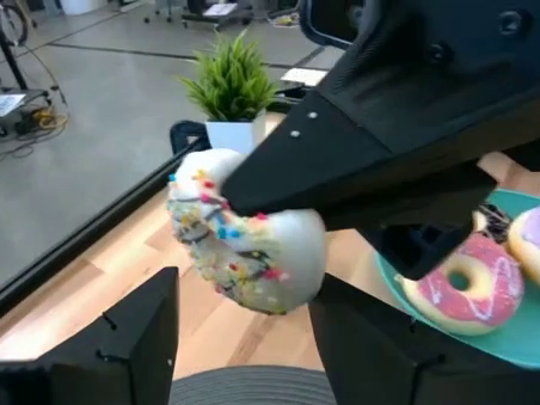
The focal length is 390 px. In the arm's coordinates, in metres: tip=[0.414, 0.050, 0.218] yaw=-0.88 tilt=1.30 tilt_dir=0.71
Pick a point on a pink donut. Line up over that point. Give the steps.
Pink donut: pixel (470, 281)
Spot straight below the gripper: (249, 286)
Gap right in the image: about 0.179 m
Gap up in the image: about 0.138 m
Image right, in the arm's axes = (cos(yaw), sin(yaw)) = (cos(-0.88), sin(-0.88)) = (0.637, -0.771)
Image up, in the arm's axes = (-sin(yaw), cos(yaw)) = (0.771, 0.637)
Move = gap right * image right + gap up * image up = 0.179 * (0.637, -0.771) + 0.138 * (0.771, 0.637) = (0.220, -0.050) m
Goal = tip + move = (0.414, 0.050) + (0.220, -0.050) = (0.634, 0.000) m
Length of the move = sqrt(0.220^2 + (-0.050)^2) = 0.226 m
Already lined up (within 0.02 m)? 0.226 >= 0.02, so no
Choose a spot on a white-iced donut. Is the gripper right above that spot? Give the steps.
White-iced donut: pixel (245, 245)
Spot straight below the gripper: (249, 286)
Gap right in the image: about 0.000 m
Gap up in the image: about -0.005 m, after correcting for the viewing angle (in raw pixels, the point is above the landing spot)
Image right, in the arm's axes = (cos(yaw), sin(yaw)) = (cos(-0.88), sin(-0.88)) = (0.637, -0.771)
Image up, in the arm's axes = (-sin(yaw), cos(yaw)) = (0.771, 0.637)
Move = gap right * image right + gap up * image up = 0.000 * (0.637, -0.771) + (-0.005) * (0.771, 0.637) = (-0.004, -0.003) m
Goal = tip + move = (0.414, 0.050) + (-0.004, -0.003) = (0.410, 0.047) m
Length of the move = sqrt((-0.004)^2 + (-0.003)^2) = 0.005 m
Lined up (within 0.02 m)? 0.005 < 0.02, so yes
